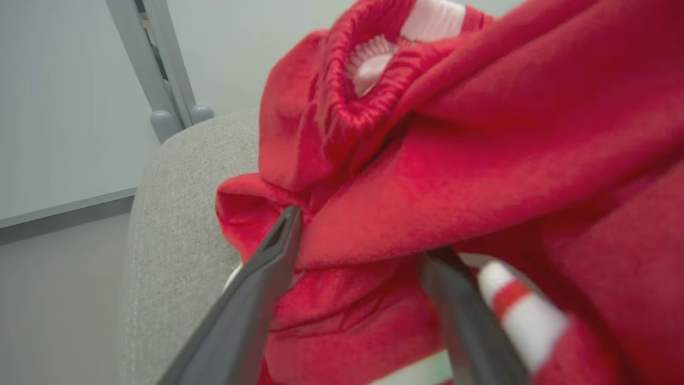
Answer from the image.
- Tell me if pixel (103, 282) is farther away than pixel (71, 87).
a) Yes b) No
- a) Yes
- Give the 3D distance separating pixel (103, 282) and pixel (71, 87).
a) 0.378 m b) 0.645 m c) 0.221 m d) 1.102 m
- a) 0.378 m
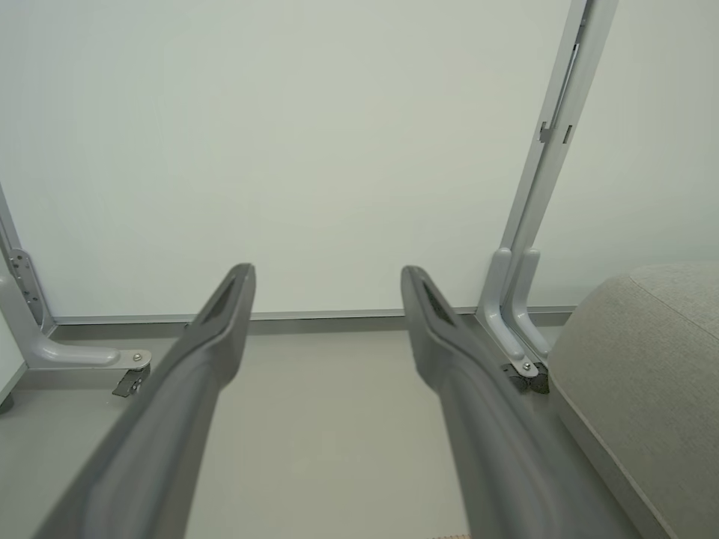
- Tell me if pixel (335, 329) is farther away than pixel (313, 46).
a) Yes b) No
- a) Yes
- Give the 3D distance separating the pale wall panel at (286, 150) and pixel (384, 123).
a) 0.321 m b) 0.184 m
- b) 0.184 m
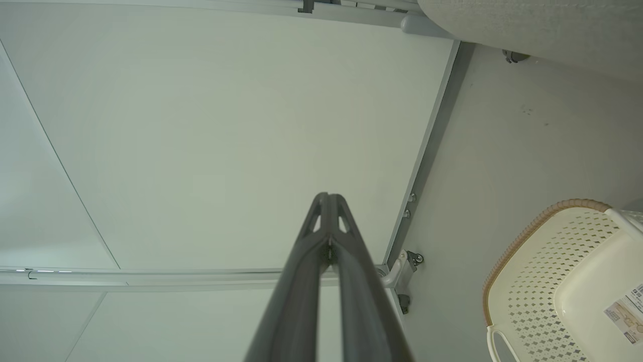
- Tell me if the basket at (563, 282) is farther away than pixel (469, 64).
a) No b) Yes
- a) No
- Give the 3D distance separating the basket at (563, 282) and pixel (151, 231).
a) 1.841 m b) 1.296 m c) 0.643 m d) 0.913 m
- b) 1.296 m
